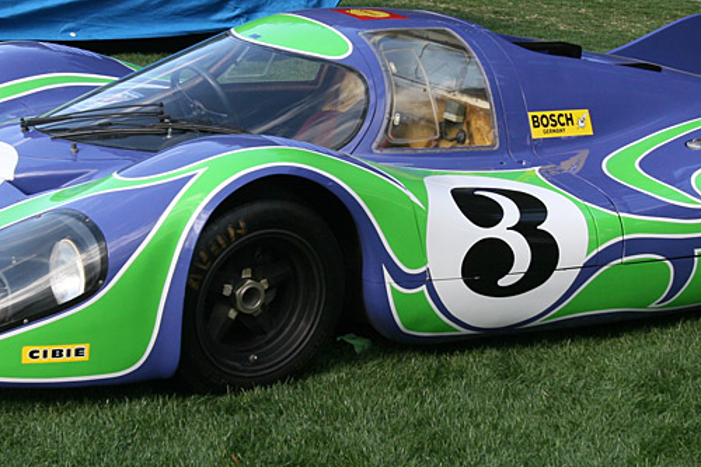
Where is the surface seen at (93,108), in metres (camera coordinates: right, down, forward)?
(-1.05, -0.51, 5.10)

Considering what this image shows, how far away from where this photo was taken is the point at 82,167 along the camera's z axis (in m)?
4.58

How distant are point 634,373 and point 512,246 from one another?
25.0 inches

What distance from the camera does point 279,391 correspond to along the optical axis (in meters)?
4.22

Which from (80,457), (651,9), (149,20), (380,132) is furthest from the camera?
(651,9)

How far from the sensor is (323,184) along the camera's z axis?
4.25m

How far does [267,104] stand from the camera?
4862 millimetres

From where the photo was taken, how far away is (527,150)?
16.6 ft

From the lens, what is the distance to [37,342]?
3.94 metres

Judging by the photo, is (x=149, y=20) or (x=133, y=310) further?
(x=149, y=20)

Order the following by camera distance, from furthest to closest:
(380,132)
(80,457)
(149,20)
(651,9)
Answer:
(651,9)
(149,20)
(380,132)
(80,457)

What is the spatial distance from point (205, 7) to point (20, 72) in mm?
4337

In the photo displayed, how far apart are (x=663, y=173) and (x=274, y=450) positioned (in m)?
2.26

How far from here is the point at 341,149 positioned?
15.4 ft

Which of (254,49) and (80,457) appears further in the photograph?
(254,49)

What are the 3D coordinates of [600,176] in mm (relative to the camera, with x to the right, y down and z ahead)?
(1030, -236, 5084)

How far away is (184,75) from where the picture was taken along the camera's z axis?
512 cm

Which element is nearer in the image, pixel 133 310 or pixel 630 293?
pixel 133 310

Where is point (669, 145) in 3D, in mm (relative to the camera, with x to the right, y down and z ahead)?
(1388, -383, 5358)

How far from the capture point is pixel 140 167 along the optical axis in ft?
13.9

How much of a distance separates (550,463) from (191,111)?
202 cm

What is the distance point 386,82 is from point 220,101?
0.66 meters

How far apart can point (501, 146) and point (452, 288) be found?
76cm
